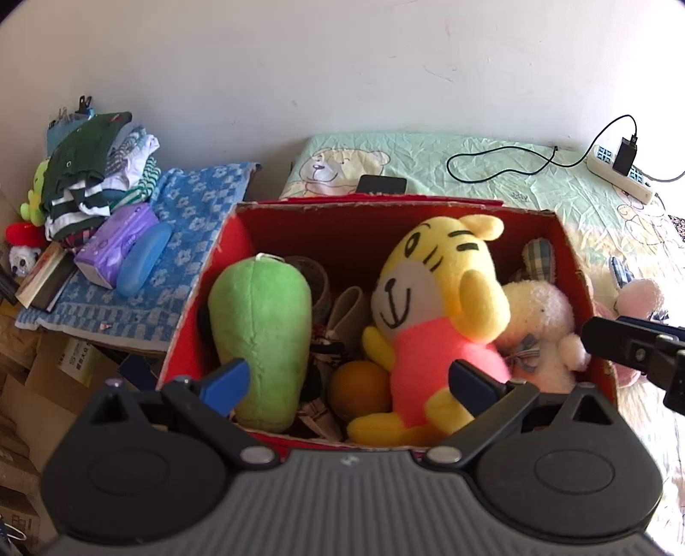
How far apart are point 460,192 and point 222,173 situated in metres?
0.442

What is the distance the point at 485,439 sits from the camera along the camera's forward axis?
64 millimetres

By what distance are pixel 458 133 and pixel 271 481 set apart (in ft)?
2.152

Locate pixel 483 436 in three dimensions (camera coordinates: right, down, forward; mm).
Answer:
(31, 36, 65)

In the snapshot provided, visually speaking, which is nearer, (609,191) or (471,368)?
(471,368)

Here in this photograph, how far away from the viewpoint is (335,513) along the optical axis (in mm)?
44

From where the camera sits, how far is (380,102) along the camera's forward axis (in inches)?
21.10

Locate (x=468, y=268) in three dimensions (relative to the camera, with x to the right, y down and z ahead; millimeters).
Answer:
(73, -10, 193)

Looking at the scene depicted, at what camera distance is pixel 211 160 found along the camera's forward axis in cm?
66.6

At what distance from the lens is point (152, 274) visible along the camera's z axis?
423 mm

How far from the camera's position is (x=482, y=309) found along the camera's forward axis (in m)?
0.171

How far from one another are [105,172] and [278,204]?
43.9 cm

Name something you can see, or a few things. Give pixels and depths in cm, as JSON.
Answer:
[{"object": "red cardboard box", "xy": [201, 295], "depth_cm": 21.7}, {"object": "blue towel", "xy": [189, 227], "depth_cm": 47.9}, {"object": "blue case", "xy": [144, 259], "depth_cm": 41.1}, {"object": "cream plush rabbit", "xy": [540, 325], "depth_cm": 18.4}, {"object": "pink shirt", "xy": [436, 356], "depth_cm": 18.5}, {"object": "orange ball", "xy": [360, 391], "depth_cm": 23.0}]

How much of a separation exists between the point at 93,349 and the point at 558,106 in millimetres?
1618

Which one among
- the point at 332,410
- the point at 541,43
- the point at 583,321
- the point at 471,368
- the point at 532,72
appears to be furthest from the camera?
the point at 532,72

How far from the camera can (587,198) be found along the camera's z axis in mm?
431

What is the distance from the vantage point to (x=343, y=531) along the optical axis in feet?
0.130

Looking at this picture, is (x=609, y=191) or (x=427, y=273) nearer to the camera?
(x=427, y=273)
